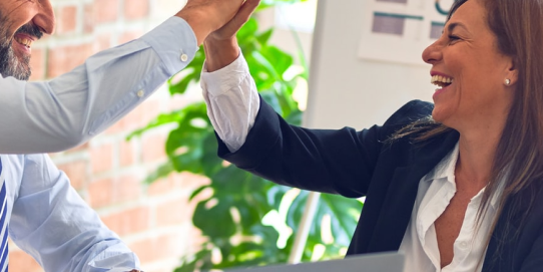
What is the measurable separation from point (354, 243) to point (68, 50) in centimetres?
111

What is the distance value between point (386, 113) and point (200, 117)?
618 millimetres

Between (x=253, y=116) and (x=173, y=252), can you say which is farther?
(x=173, y=252)

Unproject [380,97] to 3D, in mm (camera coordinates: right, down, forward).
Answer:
(278, -98, 2569)

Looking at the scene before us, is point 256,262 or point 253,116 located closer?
point 253,116

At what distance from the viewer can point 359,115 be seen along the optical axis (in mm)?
2598

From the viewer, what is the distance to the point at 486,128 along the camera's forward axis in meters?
1.81

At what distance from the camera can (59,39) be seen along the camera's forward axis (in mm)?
2586

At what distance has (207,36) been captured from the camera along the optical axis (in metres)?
1.72

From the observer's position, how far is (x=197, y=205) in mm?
2947

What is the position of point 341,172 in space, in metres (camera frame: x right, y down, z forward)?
(0.14, 0.07, 1.96)

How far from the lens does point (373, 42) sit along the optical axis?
2556mm

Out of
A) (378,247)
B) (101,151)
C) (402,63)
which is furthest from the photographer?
(101,151)

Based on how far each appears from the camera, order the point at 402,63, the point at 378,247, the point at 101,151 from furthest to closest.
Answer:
the point at 101,151, the point at 402,63, the point at 378,247

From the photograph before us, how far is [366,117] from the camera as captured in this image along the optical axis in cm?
259

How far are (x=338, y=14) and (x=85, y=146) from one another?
0.80 metres

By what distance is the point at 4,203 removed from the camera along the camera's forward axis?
5.38ft

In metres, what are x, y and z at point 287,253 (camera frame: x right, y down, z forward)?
(0.05, 0.35, 2.94)

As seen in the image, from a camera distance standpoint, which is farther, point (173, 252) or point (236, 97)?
point (173, 252)

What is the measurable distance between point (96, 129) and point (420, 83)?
4.08 feet

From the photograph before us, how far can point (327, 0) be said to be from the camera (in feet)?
8.54

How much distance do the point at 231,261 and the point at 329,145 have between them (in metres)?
1.13

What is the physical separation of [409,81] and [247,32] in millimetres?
546
